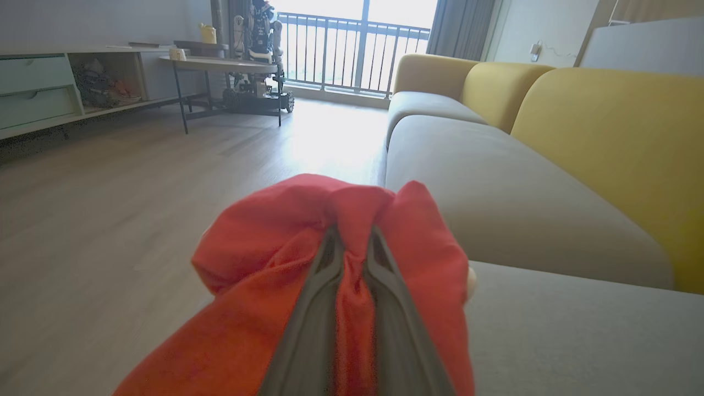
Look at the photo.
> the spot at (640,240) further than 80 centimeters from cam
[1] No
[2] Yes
[1]
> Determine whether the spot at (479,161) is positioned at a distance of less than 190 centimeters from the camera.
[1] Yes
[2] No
[1]
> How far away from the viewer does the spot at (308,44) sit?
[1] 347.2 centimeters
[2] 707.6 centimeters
[1]
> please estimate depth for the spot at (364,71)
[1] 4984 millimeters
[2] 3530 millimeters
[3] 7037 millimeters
[2]
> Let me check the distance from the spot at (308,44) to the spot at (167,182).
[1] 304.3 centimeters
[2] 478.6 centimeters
[1]
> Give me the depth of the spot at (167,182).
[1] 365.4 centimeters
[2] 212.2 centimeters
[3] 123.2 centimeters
[3]
